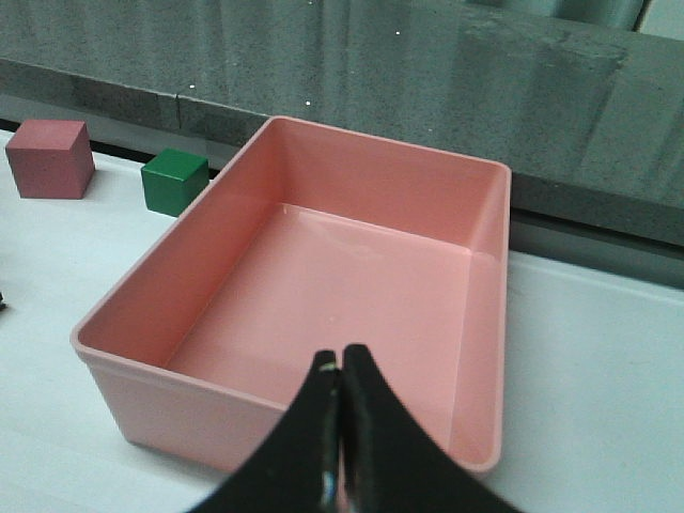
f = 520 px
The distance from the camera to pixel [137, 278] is 342 mm.
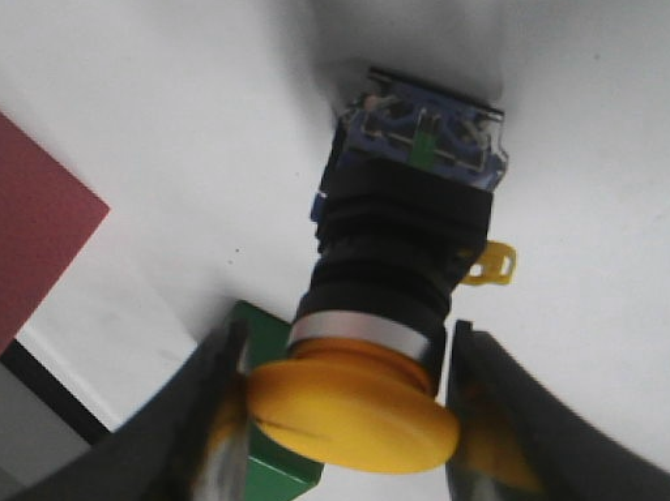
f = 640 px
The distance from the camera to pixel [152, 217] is 213 mm.
